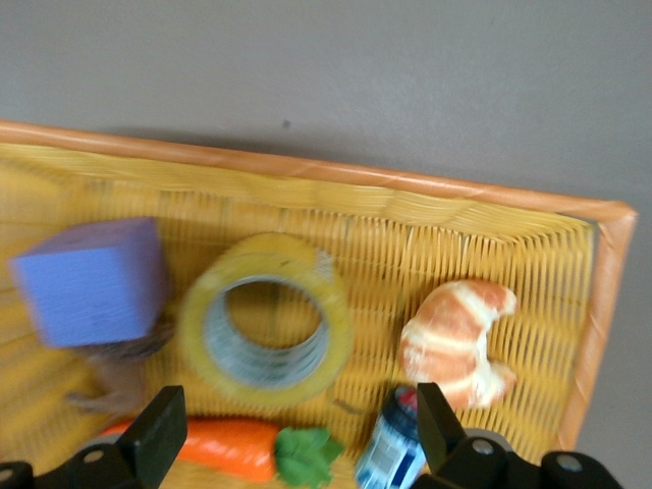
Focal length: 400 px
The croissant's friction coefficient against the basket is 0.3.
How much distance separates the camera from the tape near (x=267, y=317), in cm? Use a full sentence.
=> The picture puts the tape near (x=267, y=317) at a depth of 30.5 centimeters.
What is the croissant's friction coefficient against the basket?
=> 0.3
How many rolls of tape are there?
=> One
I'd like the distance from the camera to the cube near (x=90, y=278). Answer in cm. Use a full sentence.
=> By my estimate, the cube near (x=90, y=278) is 22.6 centimeters from the camera.
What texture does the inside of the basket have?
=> A woven wicker texture
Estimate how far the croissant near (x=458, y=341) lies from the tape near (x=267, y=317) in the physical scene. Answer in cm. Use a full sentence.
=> The actual distance between the tape near (x=267, y=317) and the croissant near (x=458, y=341) is close to 14.1 centimeters.
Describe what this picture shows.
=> A robot gripper is held over a yellow basket containing several objects, including a purple-blue block, a roll of tape, a toy carrot and a croissant, on a grey surface.
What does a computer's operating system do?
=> It manages the computer's hardware and lets other programs run.
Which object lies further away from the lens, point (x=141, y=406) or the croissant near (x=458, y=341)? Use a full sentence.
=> Comparing how far point (x=141, y=406) and the croissant near (x=458, y=341) are from the camera, the farther is point (x=141, y=406).
